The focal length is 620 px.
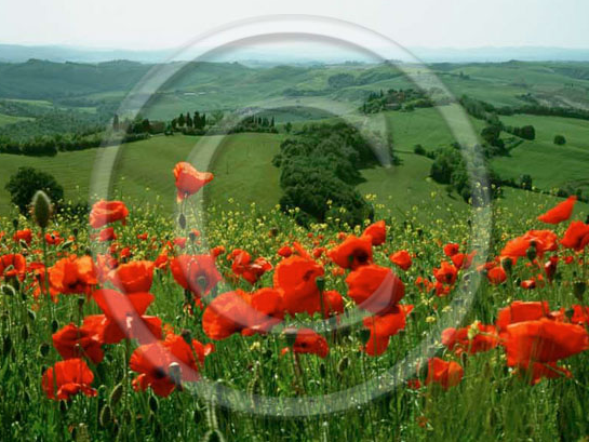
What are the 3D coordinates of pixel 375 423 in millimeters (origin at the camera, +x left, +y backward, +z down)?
(-284, -2172, 707)

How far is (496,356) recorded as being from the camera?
238cm

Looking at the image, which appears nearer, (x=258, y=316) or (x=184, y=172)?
(x=258, y=316)

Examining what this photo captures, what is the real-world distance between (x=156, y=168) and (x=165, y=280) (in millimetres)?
36301

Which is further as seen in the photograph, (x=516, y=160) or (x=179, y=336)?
(x=516, y=160)

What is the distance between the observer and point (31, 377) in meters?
2.92

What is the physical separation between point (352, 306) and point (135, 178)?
118 ft

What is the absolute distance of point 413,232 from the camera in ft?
29.3

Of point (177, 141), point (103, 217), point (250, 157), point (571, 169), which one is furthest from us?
point (571, 169)

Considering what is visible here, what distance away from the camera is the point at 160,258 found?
403cm

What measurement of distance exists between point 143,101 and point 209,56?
0.96m

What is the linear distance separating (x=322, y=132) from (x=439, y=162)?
8.38 metres

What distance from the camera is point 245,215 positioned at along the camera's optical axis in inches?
553

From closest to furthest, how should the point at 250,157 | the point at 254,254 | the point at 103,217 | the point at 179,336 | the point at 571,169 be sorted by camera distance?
the point at 179,336
the point at 103,217
the point at 254,254
the point at 250,157
the point at 571,169

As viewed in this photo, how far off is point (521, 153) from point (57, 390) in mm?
75964

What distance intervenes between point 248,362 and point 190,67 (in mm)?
3246

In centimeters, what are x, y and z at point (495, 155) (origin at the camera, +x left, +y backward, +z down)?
(-2144, -6599, -704)

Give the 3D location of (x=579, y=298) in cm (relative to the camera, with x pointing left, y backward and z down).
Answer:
(-115, -249, 31)

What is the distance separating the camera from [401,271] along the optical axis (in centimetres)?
587

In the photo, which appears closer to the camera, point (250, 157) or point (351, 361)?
point (351, 361)

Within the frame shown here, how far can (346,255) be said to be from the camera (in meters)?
2.38

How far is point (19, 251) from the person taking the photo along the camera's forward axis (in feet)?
21.3

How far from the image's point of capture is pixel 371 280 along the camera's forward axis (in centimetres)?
198
